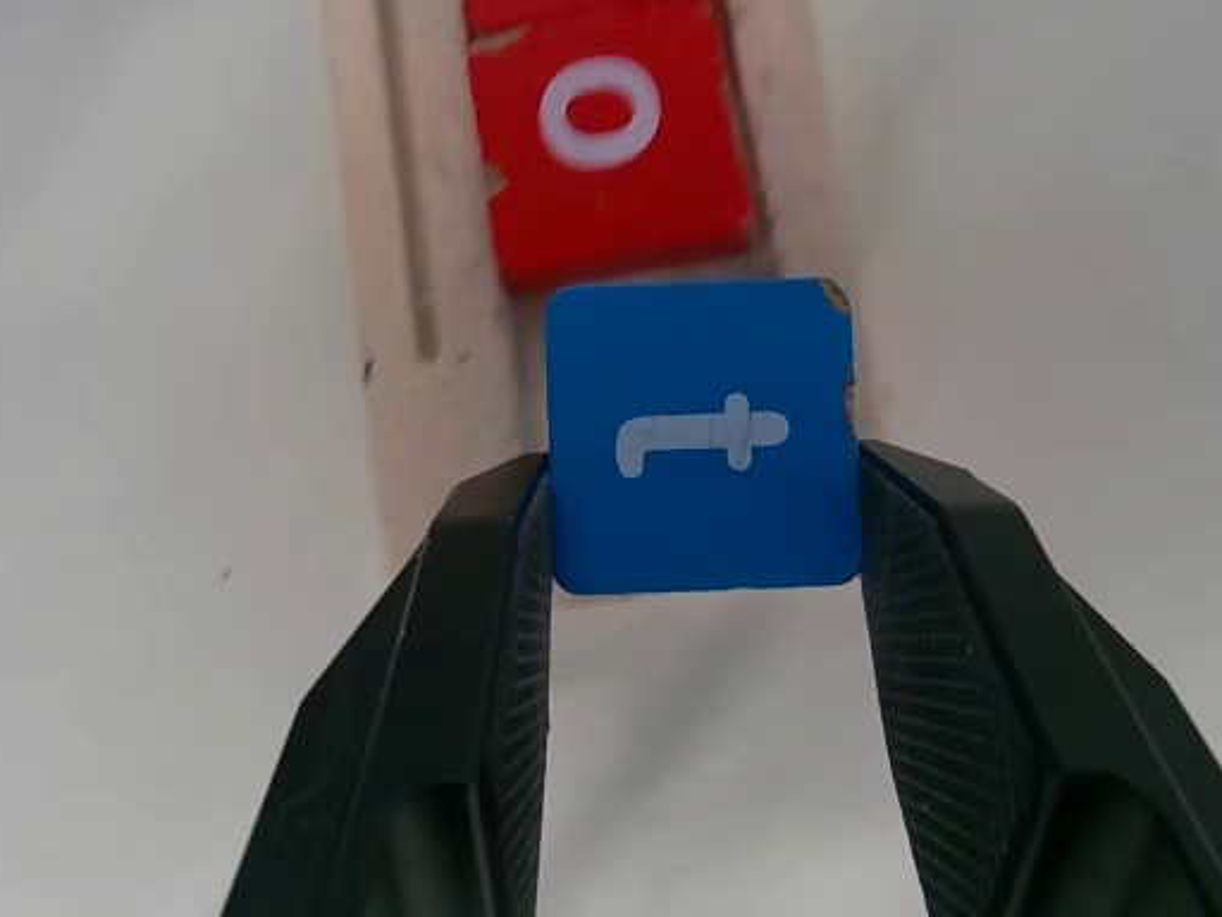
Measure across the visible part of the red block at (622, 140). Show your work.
Real span: about 3.0 cm
Endpoints: (489, 166), (732, 119)
Span in the image = sqrt((732 - 489)^2 + (166 - 119)^2) = 248 px
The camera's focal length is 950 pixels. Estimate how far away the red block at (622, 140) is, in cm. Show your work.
Depth = focal length * real span / span in the image = 950 * 3.0 / 248 = 11.5 cm
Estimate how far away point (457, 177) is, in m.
0.12
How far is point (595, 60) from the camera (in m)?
0.12
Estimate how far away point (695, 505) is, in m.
0.09
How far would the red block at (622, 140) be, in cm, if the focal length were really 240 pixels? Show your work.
Depth = focal length * real span / span in the image = 240 * 3.0 / 248 = 2.9 cm
